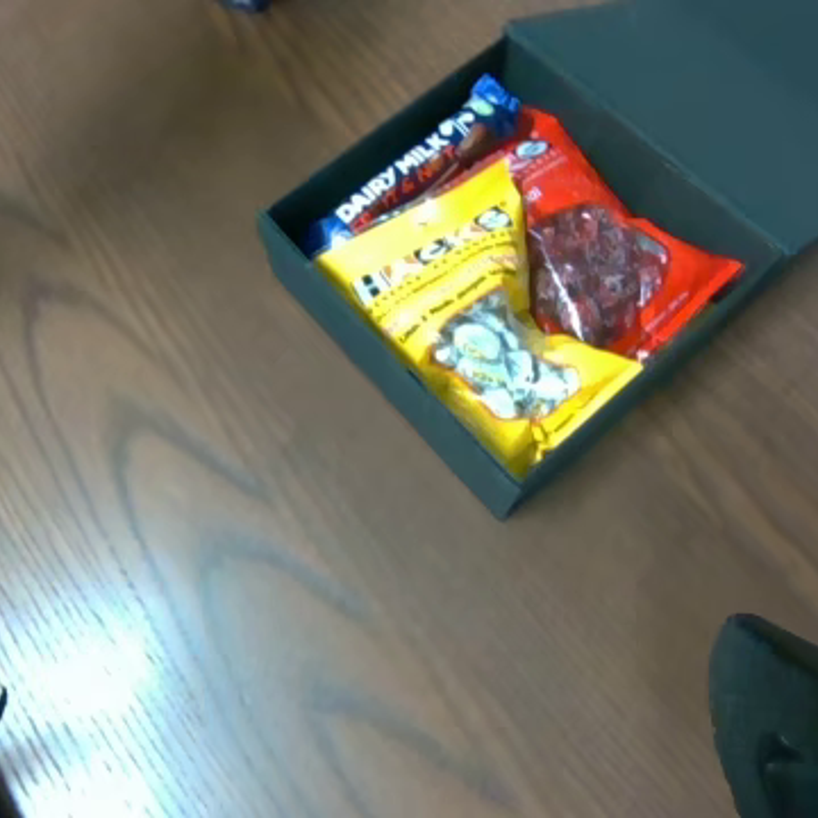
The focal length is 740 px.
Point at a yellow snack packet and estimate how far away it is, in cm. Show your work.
Pixel: (428, 271)
Edge pixels: (409, 210), (584, 416)
Size in the image = sqrt((584 - 409)^2 + (416 - 210)^2) = 270 px
Physical size ≈ 13.9 cm
Depth = focal length * physical size / size in the image = 740 * 13.9 / 270 = 38.1 cm
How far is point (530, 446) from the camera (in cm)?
36.4
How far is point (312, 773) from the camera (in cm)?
37.2
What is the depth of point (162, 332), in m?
0.46
